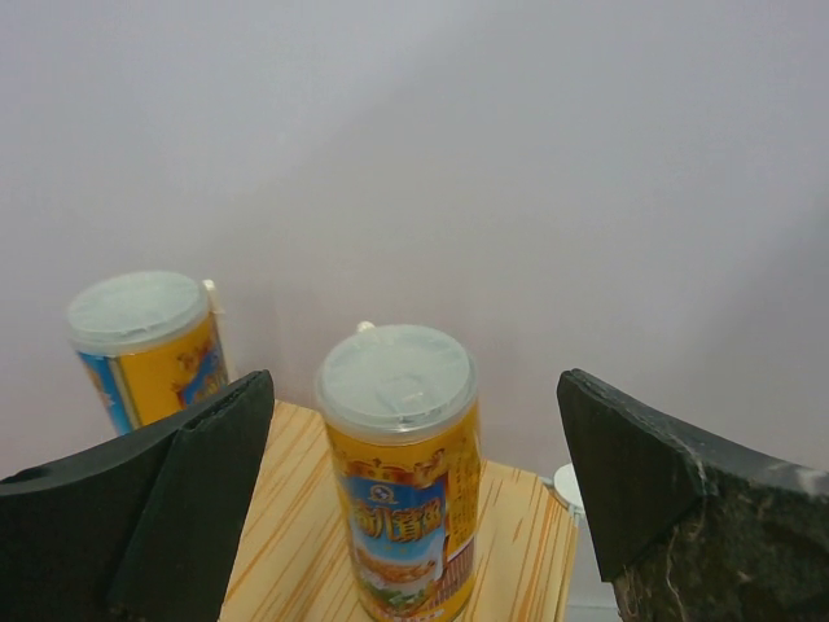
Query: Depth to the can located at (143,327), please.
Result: Depth: 24.1 centimetres.
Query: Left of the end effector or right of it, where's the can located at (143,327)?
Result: Left!
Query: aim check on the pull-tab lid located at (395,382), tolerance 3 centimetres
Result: Nope.
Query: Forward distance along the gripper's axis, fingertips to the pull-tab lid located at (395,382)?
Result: It's 2.9 centimetres.
